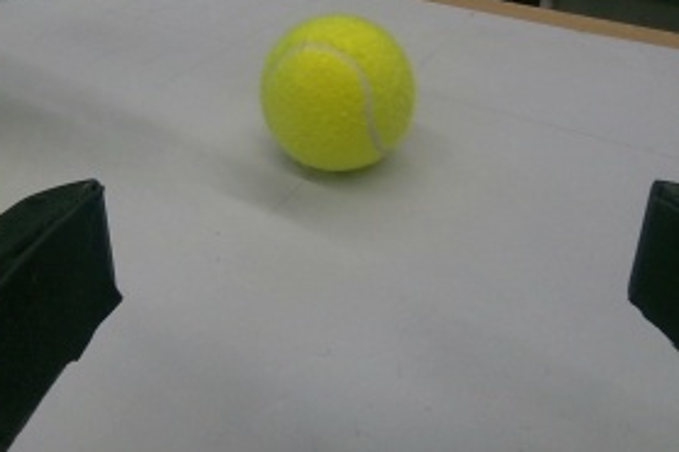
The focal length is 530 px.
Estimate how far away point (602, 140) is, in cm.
26.9
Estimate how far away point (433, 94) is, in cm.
30.3
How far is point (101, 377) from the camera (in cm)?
15.8
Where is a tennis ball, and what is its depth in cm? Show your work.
Pixel: (340, 91)
Opposite edges: (338, 15), (338, 169)
Apparent span = 169 - 15 = 154 px
Real span ≈ 6.2 cm
Distance from the camera = focal length · real span / apparent span = 530 · 6.2 / 154 = 21.3 cm
